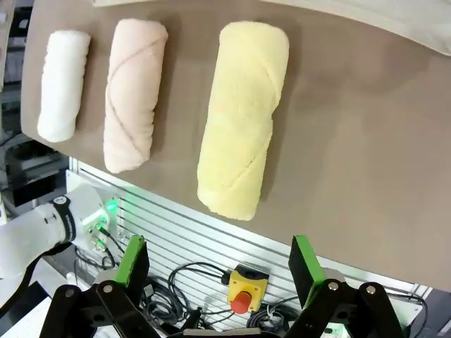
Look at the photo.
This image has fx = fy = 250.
Which is nearer to bumping into the top border of the picture: the pale yellow roll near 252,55 or the red button near 240,304?
Answer: the pale yellow roll
If this scene were split into depth-ordered layers for compositing, would the layer for the red button near 240,304 sit above the layer for the pale yellow roll?
Answer: no
